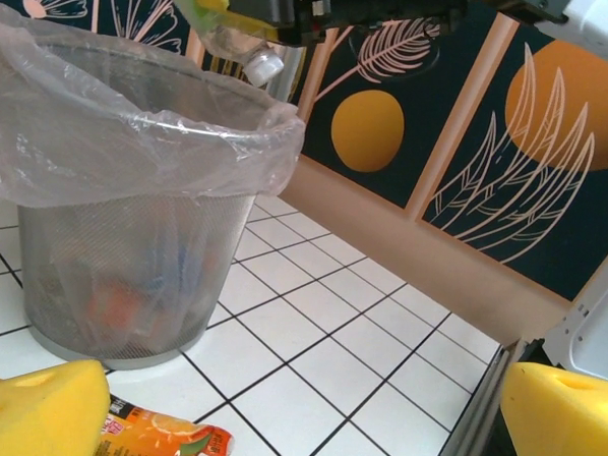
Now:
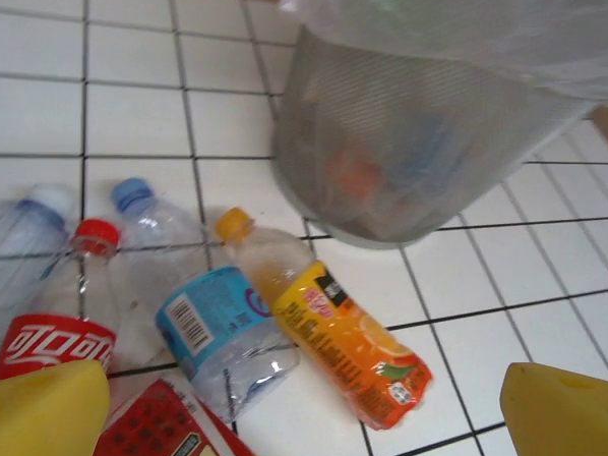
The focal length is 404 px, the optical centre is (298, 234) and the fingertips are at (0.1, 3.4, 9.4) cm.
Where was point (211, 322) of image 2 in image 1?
out of view
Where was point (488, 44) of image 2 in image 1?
[149, 180]
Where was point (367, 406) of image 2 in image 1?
out of view
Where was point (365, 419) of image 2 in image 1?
out of view
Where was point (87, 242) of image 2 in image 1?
out of view
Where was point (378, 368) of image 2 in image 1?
[179, 452]
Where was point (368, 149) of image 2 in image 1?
[110, 278]
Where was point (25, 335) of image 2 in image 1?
out of view
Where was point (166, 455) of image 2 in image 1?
out of view
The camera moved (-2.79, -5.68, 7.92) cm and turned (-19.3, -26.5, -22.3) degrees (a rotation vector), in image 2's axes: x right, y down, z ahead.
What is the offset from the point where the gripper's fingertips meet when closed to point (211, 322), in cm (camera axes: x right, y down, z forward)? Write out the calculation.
Same point in image 1: out of view, so can't triangulate
Depth ≈ 25.0 cm
Right of the camera = (x - centre x) · depth / focal length = (211 - 298) · 25.0 / 404 = -5.4 cm
Down from the camera = (y - centre y) · depth / focal length = (322 - 234) · 25.0 / 404 = 5.4 cm
Offset = (right, down, depth) - fingertips = (-5.4, 5.4, 25.0) - (0.1, 3.4, 9.4) = (-5.5, 2.0, 15.6) cm
Between the fingers? no
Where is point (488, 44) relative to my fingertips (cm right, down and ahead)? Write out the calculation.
Same point in image 1: (149, 180)
Lens distortion: small
Corrected for the turn = (149, 180) rotated by (19.3, 26.5, 22.3) degrees = (396, 15)
Parallax in x = 396 - 488 = -92 px
Pixels from centre = 396 - 298 = 98 px
Depth = (focal length · move right - pixels from centre · move ahead) / parallax = (404 · (-2.79) - 98 · 7.92) / (-92) = (-1127.16 - 776.16) / (-92) = -1903.32 / (-92) = 20.7 cm
Right of the camera ≈ 9.9 cm
Down from the camera ≈ -9.9 cm
Offset = (right, down, depth) - fingertips = (9.9, -9.9, 20.7) - (0.1, 3.4, 9.4) = (9.8, -13.3, 11.3) cm
Between the fingers? no
